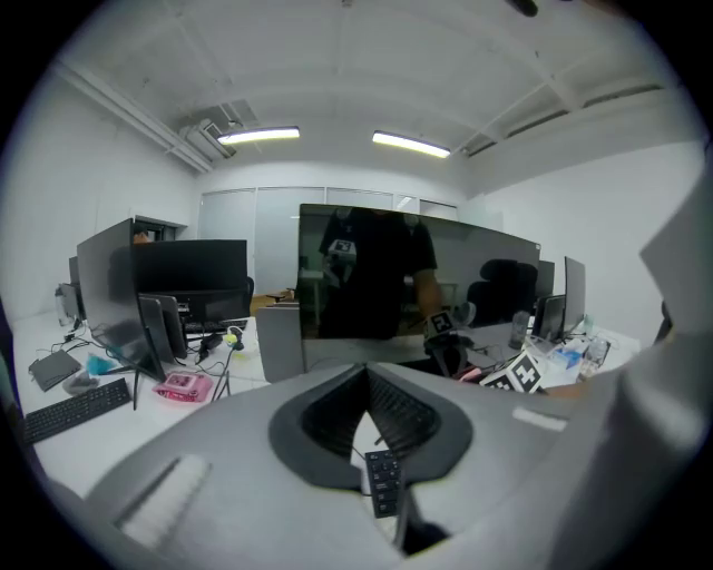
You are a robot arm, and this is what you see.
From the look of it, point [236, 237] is 2.43 m from the camera.
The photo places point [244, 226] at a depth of 2.43 m.
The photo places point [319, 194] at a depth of 2.56 m.
